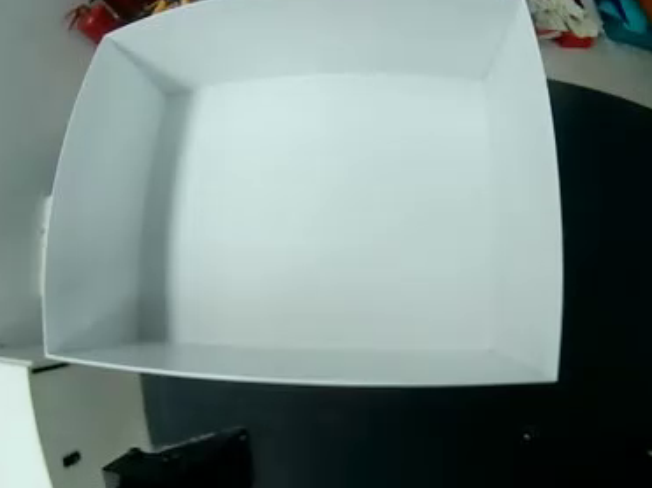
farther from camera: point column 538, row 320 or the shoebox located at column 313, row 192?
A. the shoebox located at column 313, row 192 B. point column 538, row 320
A.
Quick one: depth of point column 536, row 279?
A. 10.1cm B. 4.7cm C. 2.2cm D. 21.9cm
D.
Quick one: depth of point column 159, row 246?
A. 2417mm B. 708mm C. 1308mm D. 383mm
D.
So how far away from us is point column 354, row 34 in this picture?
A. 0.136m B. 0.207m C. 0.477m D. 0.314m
D.
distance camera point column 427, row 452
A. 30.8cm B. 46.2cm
A.
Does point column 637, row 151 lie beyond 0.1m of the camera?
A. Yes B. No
A.
